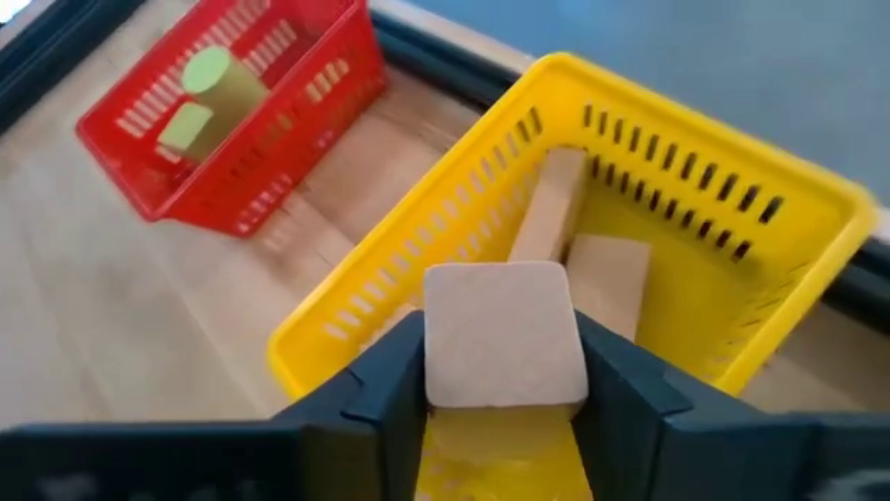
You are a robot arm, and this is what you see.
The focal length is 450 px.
The yellow bin at (755, 223) lies to the gripper's right.
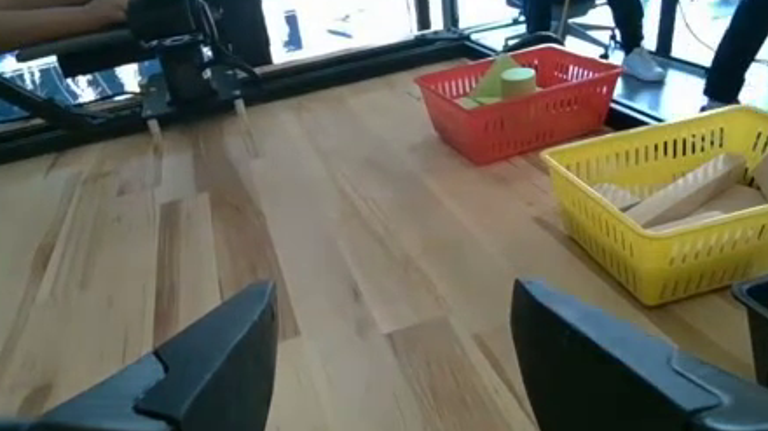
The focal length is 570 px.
The yellow bin at (672, 264) lies to the gripper's right.
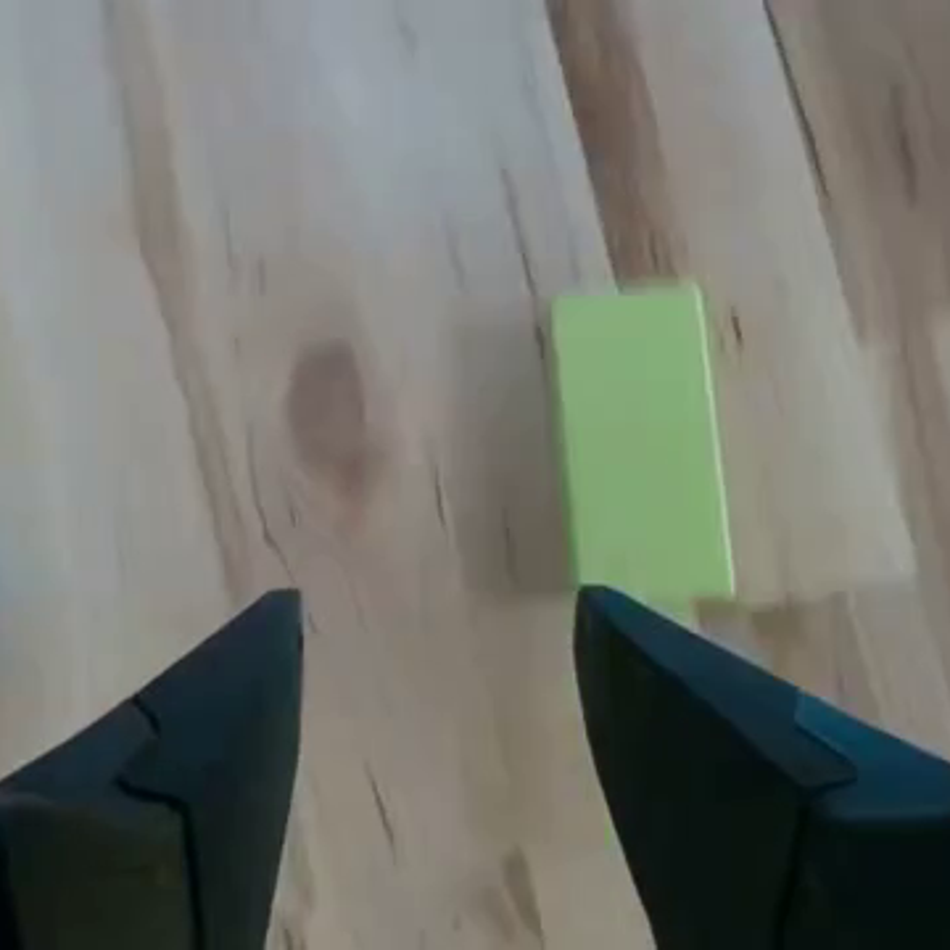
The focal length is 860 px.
The small light green block at (634, 386) lies to the gripper's right.
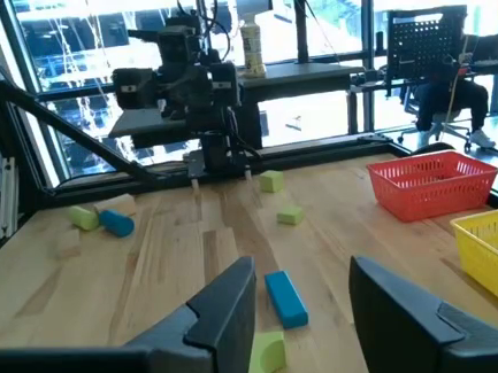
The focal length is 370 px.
The green block at (266, 349) lies to the gripper's left.
